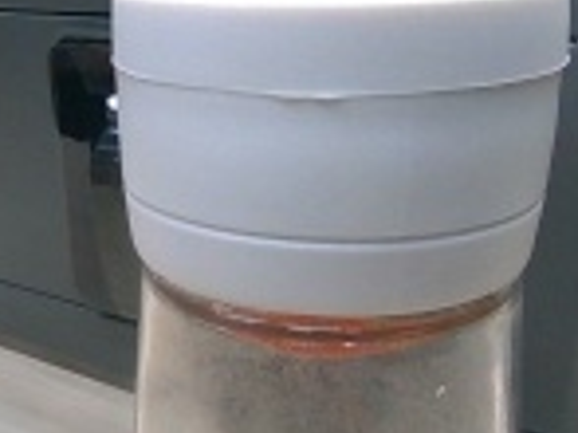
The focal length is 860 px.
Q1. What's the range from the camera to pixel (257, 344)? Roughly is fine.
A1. 10 centimetres

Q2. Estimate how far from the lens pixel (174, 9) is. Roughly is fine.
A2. 9 centimetres

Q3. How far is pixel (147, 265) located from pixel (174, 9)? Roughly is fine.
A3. 3 centimetres

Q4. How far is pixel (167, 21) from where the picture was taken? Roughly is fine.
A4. 9 centimetres

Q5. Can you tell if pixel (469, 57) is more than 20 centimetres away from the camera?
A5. No

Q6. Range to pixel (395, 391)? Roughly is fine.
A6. 10 centimetres

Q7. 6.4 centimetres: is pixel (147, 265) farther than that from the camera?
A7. Yes

